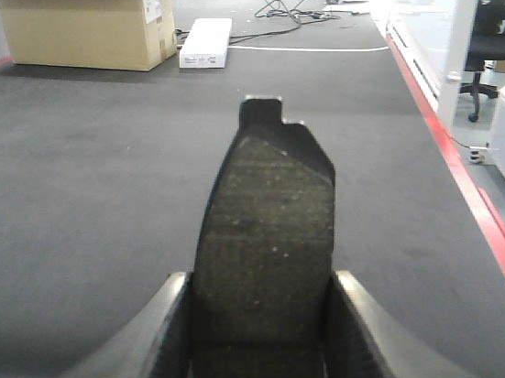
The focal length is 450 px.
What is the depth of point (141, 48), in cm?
130.5
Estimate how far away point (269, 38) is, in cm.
172.3
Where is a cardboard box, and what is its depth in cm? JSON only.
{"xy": [81, 28], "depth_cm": 130.3}
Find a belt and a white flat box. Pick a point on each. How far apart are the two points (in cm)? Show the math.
Belt: at (86, 170), depth ≈ 79.8 cm
White flat box: at (205, 42), depth ≈ 144.6 cm
Gap in the image plane ≈ 45.8 cm
Depth gap = 144.6 − 79.8 = 64.8 cm
Straight-line distance = √(gap in the image plane² + depth gap²) = √(45.8² + 64.8²) = 79.4 cm
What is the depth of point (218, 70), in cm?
134.3
